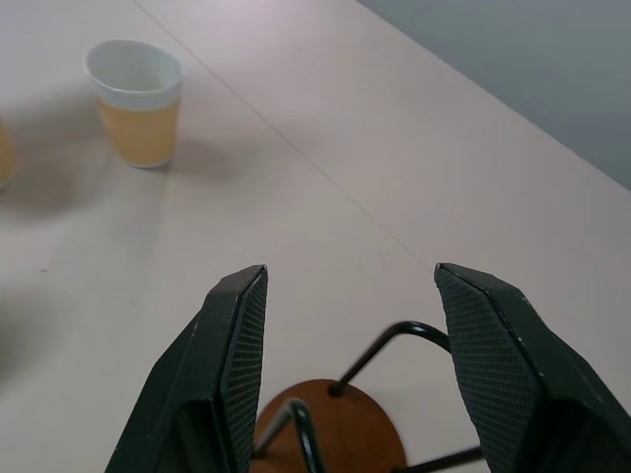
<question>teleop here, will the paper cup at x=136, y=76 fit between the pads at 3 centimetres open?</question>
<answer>no</answer>
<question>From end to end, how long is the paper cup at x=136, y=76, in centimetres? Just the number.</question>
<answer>10.1</answer>
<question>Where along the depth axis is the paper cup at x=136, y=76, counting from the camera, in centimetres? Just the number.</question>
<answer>32.4</answer>
